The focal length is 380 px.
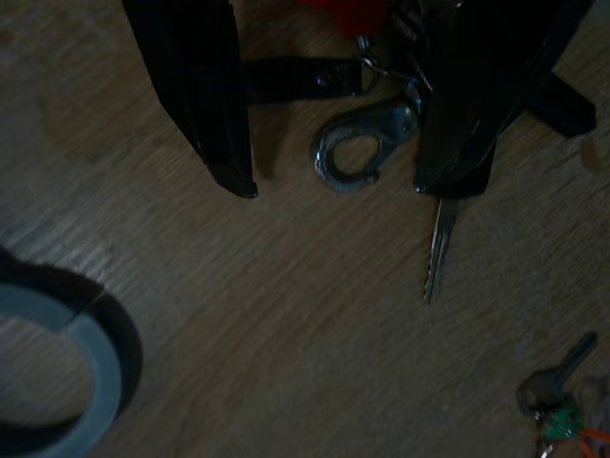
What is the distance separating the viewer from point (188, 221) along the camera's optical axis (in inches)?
4.86

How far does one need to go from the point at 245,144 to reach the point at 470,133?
55mm

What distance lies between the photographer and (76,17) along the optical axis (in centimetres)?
10.4

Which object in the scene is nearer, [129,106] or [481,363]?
[129,106]

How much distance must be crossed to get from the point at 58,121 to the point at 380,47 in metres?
0.101

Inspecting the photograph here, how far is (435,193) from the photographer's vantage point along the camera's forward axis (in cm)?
13.5

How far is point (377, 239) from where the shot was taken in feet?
0.453

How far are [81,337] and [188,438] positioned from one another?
0.187ft

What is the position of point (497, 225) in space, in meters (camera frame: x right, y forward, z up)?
(0.075, 0.146, 0.004)

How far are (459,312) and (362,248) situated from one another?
5.1 cm

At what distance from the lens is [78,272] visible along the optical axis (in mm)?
120

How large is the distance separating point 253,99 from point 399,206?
0.206 ft

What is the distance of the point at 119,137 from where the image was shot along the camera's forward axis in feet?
0.373

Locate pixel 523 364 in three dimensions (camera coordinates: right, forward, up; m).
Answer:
(0.096, 0.164, -0.056)

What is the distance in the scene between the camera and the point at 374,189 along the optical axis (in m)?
0.134

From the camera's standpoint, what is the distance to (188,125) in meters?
0.077

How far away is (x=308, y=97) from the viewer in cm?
12.0

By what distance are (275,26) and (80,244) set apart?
0.091 metres

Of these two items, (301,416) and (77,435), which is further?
(301,416)

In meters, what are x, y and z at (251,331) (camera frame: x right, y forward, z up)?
(-0.019, 0.136, -0.035)

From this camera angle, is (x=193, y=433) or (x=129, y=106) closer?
(x=129, y=106)
